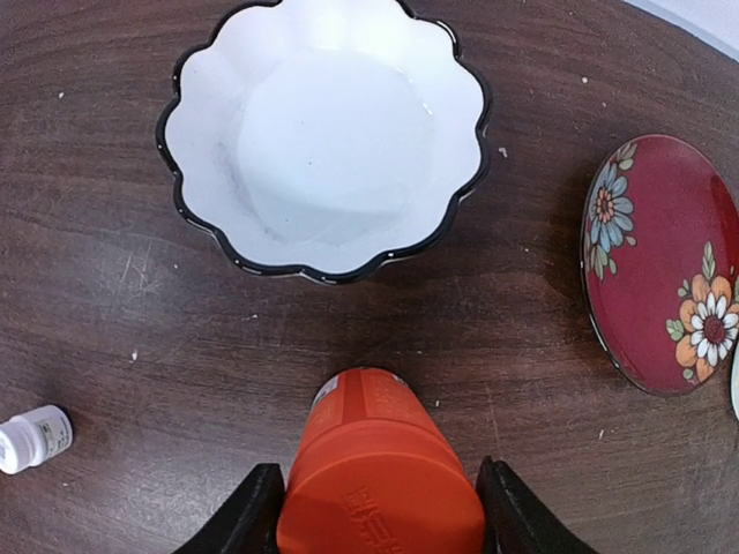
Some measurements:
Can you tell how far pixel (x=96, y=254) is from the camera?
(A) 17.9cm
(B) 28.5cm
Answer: (A)
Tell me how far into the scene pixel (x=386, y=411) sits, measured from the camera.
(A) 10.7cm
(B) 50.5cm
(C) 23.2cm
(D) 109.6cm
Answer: (A)
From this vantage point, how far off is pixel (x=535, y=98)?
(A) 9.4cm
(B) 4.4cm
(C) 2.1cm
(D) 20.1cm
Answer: (D)
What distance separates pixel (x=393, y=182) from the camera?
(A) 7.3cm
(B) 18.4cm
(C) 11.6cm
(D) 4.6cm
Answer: (B)
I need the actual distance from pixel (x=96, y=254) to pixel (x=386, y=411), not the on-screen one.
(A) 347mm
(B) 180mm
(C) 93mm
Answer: (B)
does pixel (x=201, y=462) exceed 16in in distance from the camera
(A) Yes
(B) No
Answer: (B)
